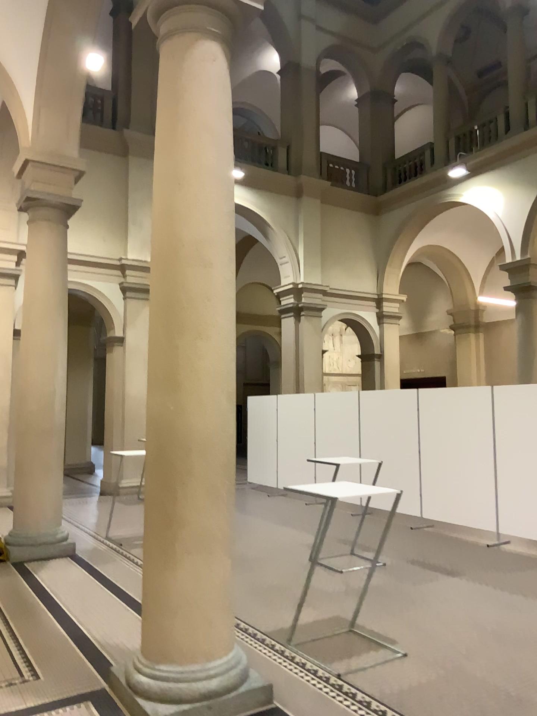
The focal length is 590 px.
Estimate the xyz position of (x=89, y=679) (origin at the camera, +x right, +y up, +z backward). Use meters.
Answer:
(-1.08, -2.01, -3.62)

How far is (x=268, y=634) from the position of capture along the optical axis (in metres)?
4.30

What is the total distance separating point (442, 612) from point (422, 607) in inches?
7.1

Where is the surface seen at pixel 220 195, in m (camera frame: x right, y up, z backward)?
(-0.27, 0.91, -3.49)

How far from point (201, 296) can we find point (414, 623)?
2.99 meters

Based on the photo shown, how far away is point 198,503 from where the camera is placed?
3311mm

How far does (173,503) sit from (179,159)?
2002 millimetres

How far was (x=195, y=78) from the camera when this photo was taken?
3.56 meters

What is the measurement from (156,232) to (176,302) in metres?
0.47

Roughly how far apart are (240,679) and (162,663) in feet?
1.45

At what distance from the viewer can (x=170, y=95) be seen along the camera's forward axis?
3.66 metres

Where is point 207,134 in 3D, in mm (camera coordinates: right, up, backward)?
(-358, 1279, -3520)

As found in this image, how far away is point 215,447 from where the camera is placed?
337cm

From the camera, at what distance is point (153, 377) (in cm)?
347

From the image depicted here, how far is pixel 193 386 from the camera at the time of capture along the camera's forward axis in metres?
3.36

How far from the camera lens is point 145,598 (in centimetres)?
336

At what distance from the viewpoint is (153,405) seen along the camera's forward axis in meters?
3.45
